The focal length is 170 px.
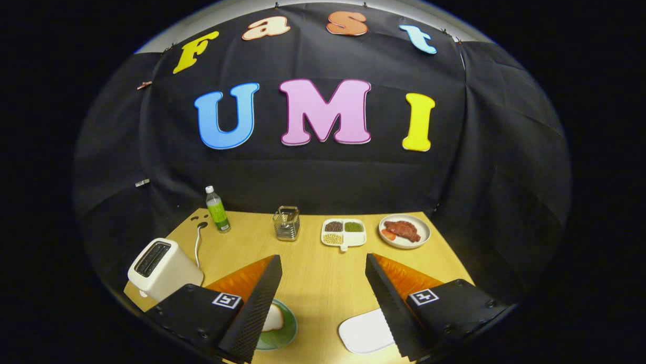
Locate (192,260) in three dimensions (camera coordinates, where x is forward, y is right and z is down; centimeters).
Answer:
(41.2, -45.8, 30.6)

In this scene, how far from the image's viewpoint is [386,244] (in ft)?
1.707

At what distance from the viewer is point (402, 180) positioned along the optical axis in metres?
0.741

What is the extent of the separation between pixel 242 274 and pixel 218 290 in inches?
1.11

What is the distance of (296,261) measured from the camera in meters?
0.476

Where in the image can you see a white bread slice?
[274, 318]

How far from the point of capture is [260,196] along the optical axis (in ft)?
2.523

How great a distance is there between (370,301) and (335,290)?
0.329 ft

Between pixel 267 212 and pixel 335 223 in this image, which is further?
pixel 267 212

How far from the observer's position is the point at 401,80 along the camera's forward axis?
56.7 centimetres

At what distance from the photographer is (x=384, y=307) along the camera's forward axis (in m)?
0.078

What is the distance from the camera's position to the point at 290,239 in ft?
1.845

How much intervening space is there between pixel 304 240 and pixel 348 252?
6.49 inches

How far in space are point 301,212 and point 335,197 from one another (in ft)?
0.593

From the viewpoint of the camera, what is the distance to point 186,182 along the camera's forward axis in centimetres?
75.1

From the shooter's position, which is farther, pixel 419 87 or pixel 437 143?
pixel 437 143

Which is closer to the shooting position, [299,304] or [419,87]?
[299,304]

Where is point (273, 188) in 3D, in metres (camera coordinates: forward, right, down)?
(0.752, -0.222, 0.031)
